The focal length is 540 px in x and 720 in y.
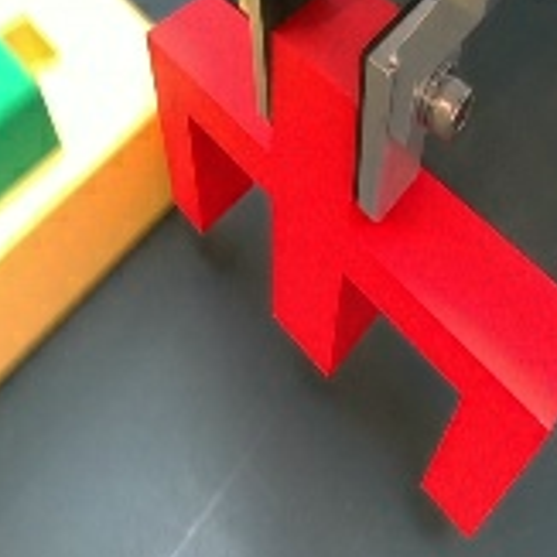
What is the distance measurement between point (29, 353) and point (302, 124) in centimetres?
16.0

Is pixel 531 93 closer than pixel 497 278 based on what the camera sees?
No

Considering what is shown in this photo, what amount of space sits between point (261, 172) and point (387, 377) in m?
0.10

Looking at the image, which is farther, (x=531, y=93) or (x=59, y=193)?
(x=531, y=93)

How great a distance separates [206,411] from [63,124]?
107 millimetres

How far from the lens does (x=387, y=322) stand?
9.77 inches

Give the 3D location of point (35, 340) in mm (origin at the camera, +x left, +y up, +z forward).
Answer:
(105, -20, 238)

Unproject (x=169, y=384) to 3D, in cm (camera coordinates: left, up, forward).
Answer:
(4.7, -3.4, 23.5)

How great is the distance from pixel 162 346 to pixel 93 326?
0.03 metres

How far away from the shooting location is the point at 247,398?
0.23m

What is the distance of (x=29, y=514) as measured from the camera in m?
0.21

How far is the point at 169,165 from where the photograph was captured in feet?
0.75

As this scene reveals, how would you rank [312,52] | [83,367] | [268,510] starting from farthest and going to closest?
[83,367], [268,510], [312,52]

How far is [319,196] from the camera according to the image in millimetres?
154

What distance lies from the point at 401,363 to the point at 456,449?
83mm

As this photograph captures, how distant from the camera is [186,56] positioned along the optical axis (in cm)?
18.2

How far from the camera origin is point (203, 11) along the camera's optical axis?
0.19 meters

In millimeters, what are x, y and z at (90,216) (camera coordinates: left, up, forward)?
(79, 20, 227)

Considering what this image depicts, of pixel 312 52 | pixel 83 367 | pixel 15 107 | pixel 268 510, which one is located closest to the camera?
pixel 312 52

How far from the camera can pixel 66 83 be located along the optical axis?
0.23 metres

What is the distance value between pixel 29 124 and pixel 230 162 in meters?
0.08

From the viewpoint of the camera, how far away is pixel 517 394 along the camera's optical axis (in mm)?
126

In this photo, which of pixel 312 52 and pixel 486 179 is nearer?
pixel 312 52
